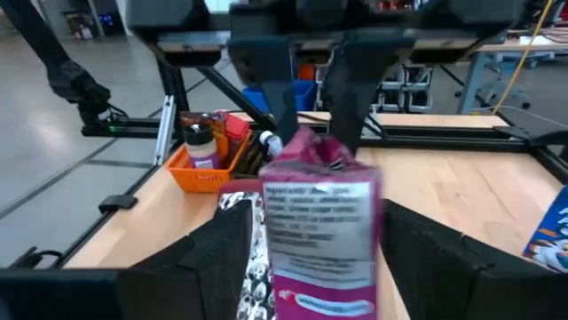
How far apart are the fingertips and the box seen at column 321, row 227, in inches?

Approx. 0.4 inches

